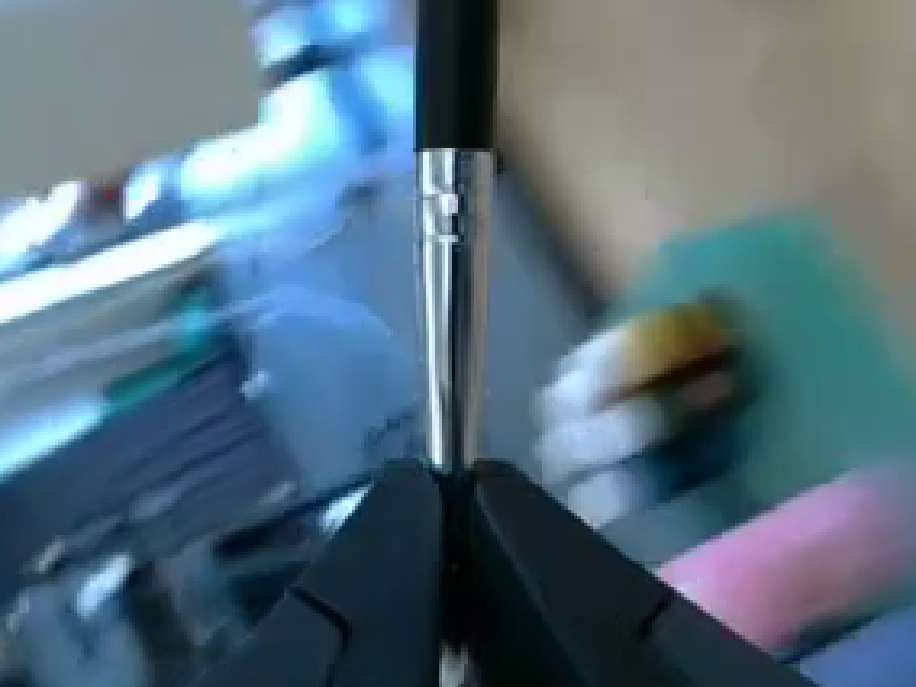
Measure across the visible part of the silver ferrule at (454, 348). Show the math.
Actual size ≈ 3.1 cm
Opposite edges: (454, 149), (454, 472)
Apparent size = 472 - 149 = 323 px
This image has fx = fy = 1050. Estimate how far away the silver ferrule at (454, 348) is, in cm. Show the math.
Distance from the camera = focal length · actual size / apparent size = 1050 · 3.1 / 323 = 10.1 cm
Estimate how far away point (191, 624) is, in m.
3.384
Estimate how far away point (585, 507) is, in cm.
58.9
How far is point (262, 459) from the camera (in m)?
4.720
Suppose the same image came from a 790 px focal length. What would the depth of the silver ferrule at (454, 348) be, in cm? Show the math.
Distance from the camera = focal length · actual size / apparent size = 790 · 3.1 / 323 = 7.6 cm
